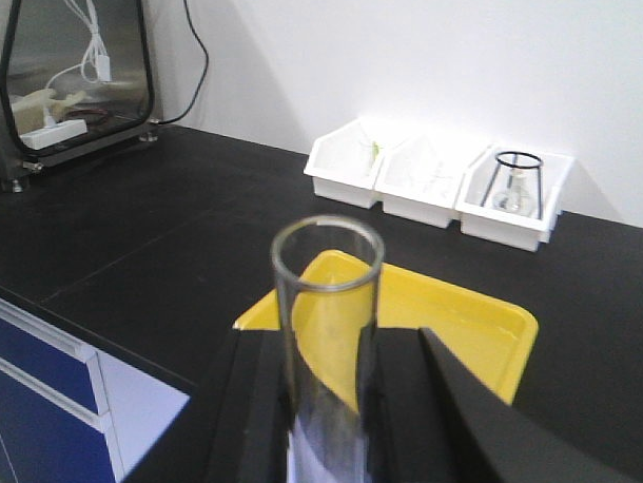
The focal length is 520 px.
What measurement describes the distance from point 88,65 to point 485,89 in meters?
0.87

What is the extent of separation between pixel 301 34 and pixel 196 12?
0.32 m

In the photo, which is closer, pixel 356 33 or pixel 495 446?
pixel 495 446

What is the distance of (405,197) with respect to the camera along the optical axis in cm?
96.7

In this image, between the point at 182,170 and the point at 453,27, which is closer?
the point at 453,27

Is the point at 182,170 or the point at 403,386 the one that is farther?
the point at 182,170

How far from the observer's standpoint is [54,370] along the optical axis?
2.787 feet

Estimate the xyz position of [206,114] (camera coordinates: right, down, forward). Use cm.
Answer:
(-31.9, -35.2, 144.1)

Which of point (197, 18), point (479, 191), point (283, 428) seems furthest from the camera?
point (197, 18)

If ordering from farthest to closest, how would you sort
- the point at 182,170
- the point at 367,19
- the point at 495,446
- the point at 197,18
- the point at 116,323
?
the point at 197,18
the point at 182,170
the point at 367,19
the point at 116,323
the point at 495,446

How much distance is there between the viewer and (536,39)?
0.96m

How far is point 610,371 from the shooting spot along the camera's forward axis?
0.65 m

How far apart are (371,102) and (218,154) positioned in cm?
40.8

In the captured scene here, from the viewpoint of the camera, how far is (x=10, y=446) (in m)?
1.15

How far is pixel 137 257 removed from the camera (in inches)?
34.27

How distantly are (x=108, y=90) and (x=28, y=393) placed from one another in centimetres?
69.4

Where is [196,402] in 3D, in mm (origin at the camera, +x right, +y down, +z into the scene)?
(-22, 29, 95)

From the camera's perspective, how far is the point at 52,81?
1.14 meters

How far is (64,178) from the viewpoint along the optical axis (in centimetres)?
116.3

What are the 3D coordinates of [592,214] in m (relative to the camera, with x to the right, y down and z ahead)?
(0.538, -0.054, 1.035)

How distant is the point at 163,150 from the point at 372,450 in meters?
1.33

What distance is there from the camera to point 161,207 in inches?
41.01

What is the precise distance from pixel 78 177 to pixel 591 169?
107.2 centimetres
